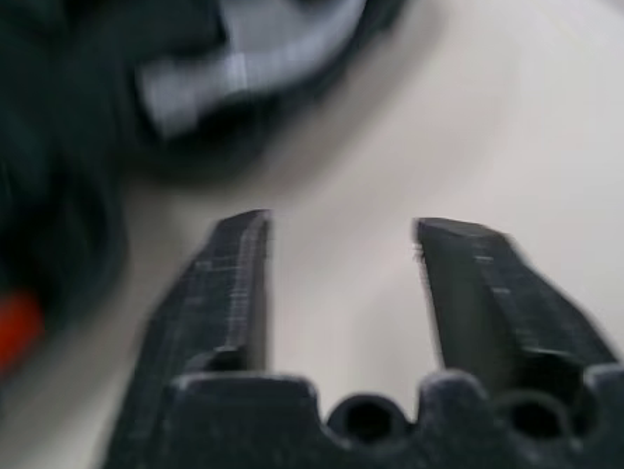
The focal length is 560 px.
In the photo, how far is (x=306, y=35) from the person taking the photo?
7.37 inches

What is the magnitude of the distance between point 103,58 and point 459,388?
0.163m

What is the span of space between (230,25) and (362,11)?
4.6 centimetres

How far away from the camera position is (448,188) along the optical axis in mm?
178

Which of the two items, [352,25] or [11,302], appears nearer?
[11,302]

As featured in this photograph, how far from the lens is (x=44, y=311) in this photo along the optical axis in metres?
0.148

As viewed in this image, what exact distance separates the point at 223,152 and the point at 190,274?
97 millimetres

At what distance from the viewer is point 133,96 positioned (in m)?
0.176

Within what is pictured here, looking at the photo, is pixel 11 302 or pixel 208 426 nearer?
pixel 208 426

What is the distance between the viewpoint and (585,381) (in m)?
0.065

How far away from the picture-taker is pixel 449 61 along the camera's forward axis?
195 mm

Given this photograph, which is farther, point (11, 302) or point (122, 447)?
point (11, 302)

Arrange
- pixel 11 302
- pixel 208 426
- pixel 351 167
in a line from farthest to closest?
1. pixel 351 167
2. pixel 11 302
3. pixel 208 426

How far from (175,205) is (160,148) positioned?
0.062 feet

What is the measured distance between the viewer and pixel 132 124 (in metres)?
0.173

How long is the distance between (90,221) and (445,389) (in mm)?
125

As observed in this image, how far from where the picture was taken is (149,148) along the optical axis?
0.172 m

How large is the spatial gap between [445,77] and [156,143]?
0.332 ft

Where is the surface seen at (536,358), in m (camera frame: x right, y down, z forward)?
(0.027, 0.015, 0.068)

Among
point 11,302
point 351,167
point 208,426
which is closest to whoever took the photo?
point 208,426

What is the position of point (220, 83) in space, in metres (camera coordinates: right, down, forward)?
(-0.030, -0.050, 0.180)

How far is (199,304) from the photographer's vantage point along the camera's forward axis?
0.242 feet

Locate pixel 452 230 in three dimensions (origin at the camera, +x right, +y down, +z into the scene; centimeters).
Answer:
(2.5, -0.1, 9.7)
